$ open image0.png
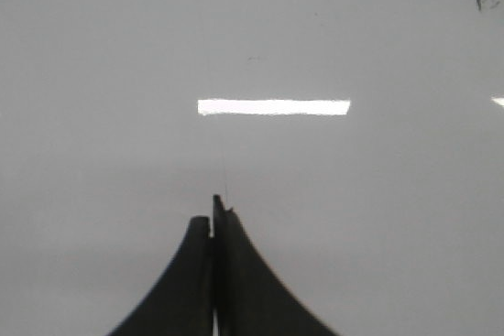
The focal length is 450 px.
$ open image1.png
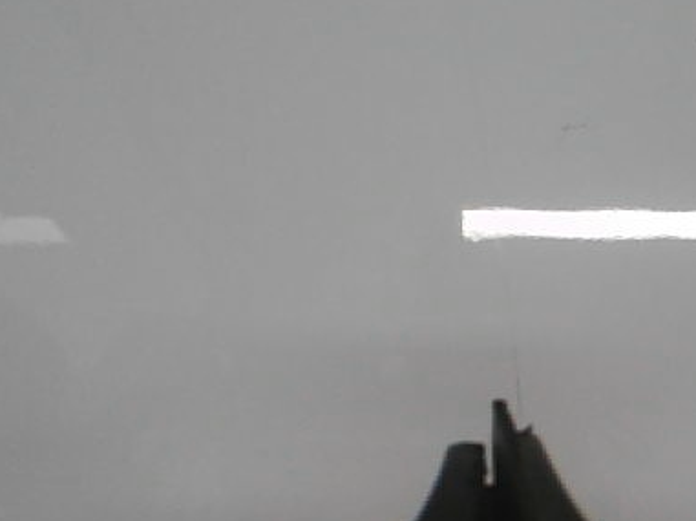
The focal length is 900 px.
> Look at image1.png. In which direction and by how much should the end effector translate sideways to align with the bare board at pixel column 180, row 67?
11.4 cm to the left
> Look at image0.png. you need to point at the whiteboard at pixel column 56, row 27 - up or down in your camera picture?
up
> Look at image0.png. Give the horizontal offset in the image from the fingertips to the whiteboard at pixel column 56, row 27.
11.4 cm to the left
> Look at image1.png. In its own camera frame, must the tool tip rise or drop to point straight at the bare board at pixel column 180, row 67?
up
